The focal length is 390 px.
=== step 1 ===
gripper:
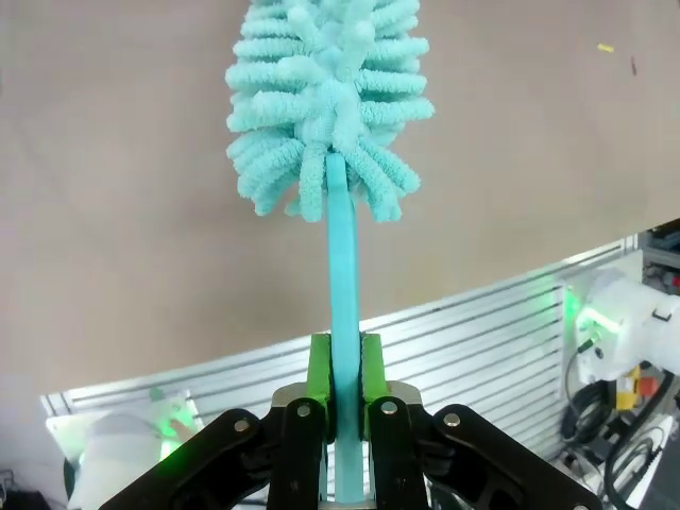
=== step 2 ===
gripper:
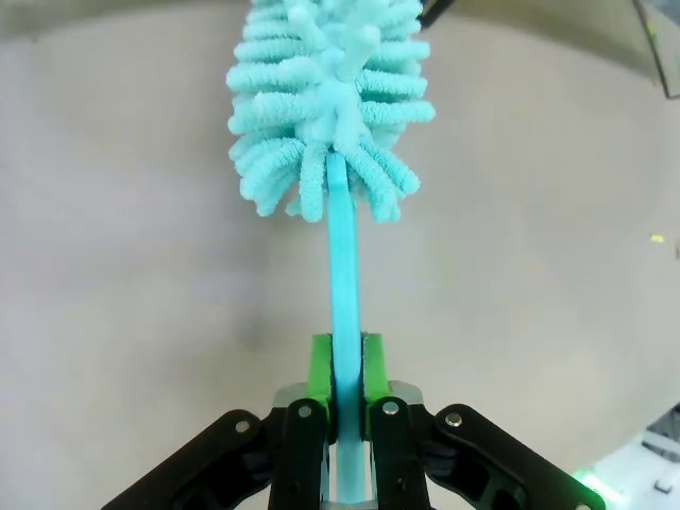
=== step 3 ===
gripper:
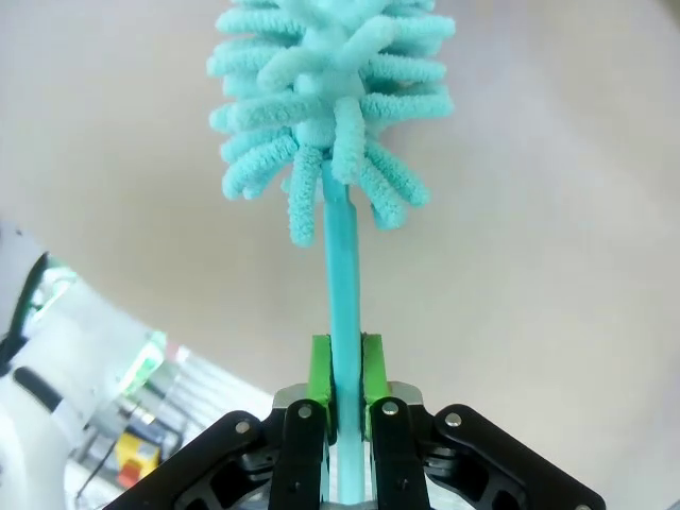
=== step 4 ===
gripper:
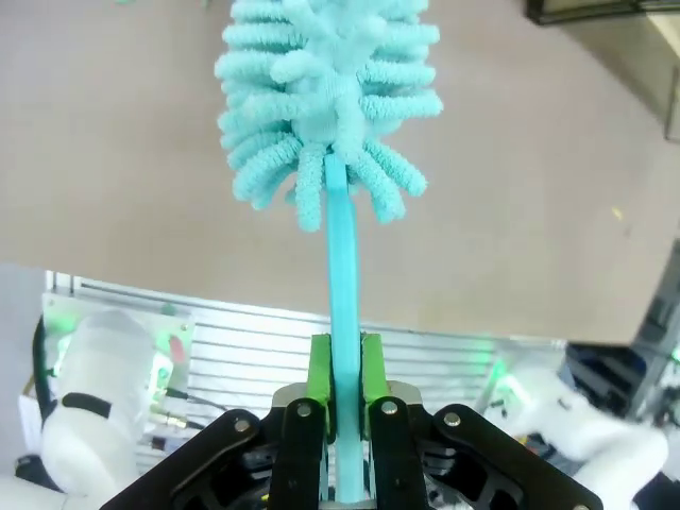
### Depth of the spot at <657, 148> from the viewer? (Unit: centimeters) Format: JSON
{"answer_cm": 50.9}

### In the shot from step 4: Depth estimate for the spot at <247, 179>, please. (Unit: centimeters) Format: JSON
{"answer_cm": 12.0}

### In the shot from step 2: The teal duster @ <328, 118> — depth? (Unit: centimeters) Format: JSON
{"answer_cm": 11.1}

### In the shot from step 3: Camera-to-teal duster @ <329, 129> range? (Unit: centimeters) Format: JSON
{"answer_cm": 11.2}

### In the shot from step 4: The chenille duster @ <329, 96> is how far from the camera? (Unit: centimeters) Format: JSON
{"answer_cm": 10.6}

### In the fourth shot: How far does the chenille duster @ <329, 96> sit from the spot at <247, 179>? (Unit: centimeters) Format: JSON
{"answer_cm": 3.7}

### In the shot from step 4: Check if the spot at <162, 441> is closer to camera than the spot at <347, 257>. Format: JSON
{"answer": false}

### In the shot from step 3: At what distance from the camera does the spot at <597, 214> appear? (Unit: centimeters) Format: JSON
{"answer_cm": 21.8}

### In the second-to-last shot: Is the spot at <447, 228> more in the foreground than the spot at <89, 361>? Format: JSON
{"answer": true}

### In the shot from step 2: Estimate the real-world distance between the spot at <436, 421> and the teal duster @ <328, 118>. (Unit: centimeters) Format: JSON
{"answer_cm": 9.3}

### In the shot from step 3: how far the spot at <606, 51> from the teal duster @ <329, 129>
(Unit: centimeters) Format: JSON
{"answer_cm": 19.7}

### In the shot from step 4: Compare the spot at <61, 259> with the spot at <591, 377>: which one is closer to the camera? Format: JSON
{"answer": "spot at <61, 259>"}

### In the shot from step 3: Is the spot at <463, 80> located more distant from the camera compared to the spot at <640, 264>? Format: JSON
{"answer": false}

